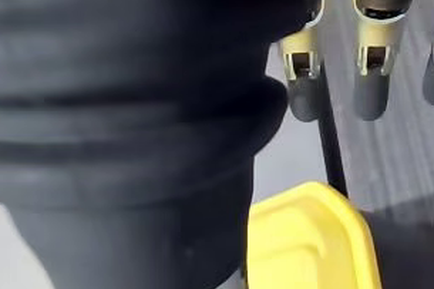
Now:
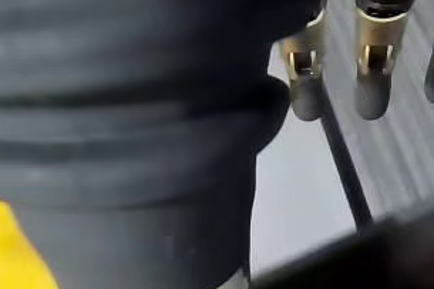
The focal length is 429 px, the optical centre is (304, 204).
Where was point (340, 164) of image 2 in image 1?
[320, 135]
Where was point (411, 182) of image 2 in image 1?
[374, 157]
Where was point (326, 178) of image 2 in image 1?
[304, 147]
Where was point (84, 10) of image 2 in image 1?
on the gripper
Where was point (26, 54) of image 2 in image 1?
on the gripper
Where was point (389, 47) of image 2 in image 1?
on the gripper
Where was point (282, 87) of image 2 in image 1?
on the gripper
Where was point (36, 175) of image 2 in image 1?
on the gripper
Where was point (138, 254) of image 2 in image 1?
on the gripper
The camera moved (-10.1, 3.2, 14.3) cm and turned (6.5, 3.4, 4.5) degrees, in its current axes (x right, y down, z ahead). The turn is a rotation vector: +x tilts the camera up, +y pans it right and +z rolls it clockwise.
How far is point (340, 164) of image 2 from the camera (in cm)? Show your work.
Match in image 1: (320, 135)
Lens distortion: small
With the camera's turn undone = (320, 135) rotated by (-6.5, -3.4, -4.5) degrees = (291, 184)
Disparity in x = 291 − 340 = -49 px
Pixels from centre = 291 − 304 = -13 px
Depth = (focal length × move right − pixels from centre × move ahead) / disparity = (429 × (-10.1) − (-13) × 14.3) / (-49) = (-4332.9 − (-185.9)) / (-49) = -4147 / (-49) = 84.6 cm
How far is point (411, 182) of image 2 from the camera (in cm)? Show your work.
Match in image 1: (374, 157)
Lens distortion: small
With the camera's turn undone = (374, 157) rotated by (-6.5, -3.4, -4.5) degrees = (346, 202)
Disparity in x = 346 − 411 = -65 px
Pixels from centre = 346 − 304 = 42 px
Depth = (focal length × move right − pixels from centre × move ahead) / disparity = (429 × (-10.1) − 42 × 14.3) / (-65) = (-4332.9 − 600.6) / (-65) = -4933.5 / (-65) = 75.9 cm
